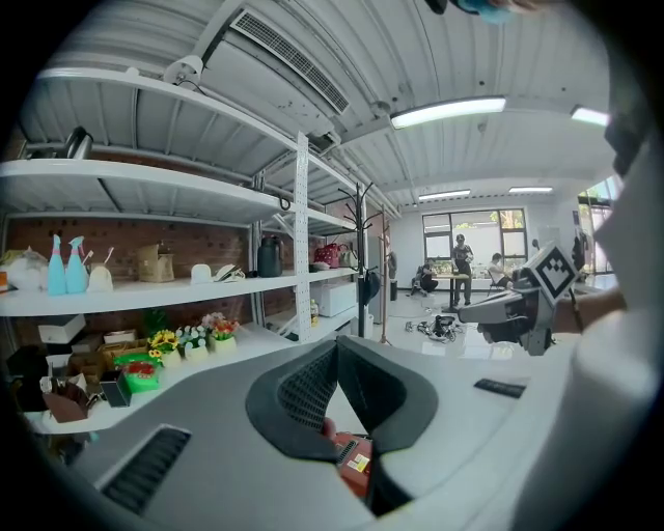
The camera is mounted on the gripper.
I need the actual distance from the spot at column 361, row 132 to the table at pixel column 455, row 275, not the on-screen one. 3.11 meters.
distance from camera to the spot at column 336, row 222? 1.21 meters.
What distance separates the spot at column 351, row 132 from the spot at column 422, row 263? 4.39 meters.
Checking: how far is the spot at column 351, row 132 from my camera right now? 1.70 meters.
How far into the scene is the table at pixel column 455, row 275, counting from the camera? 2.78 meters.
Which of the spot at column 314, row 154 and the spot at column 422, row 263 is at the front, depth-wise? The spot at column 314, row 154.
